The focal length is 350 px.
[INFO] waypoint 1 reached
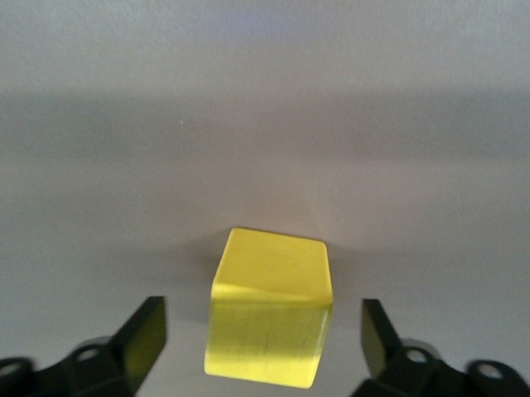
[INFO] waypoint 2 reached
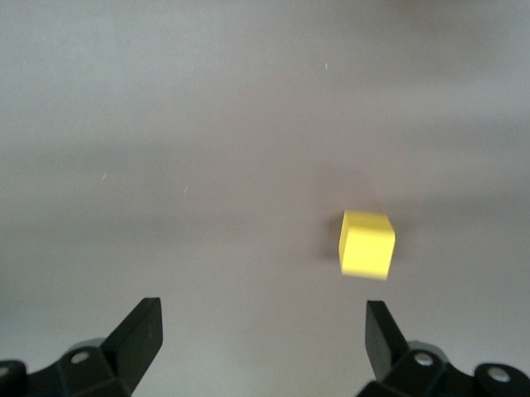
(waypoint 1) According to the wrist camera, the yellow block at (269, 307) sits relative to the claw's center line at 10 mm up.
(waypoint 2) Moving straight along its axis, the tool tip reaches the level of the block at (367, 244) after 195 mm.
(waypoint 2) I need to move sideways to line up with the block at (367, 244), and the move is 93 mm right.
